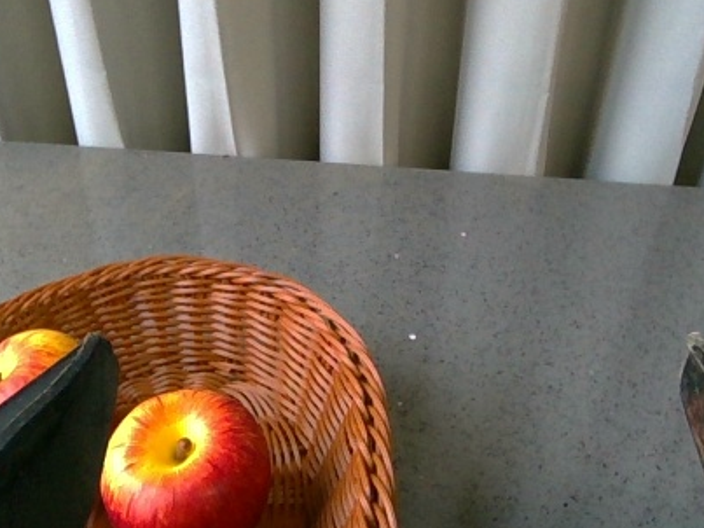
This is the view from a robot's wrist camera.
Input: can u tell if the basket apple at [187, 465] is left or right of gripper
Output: left
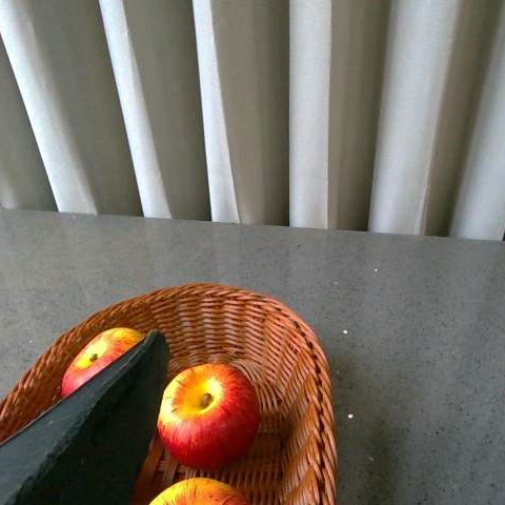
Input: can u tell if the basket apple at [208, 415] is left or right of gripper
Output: left
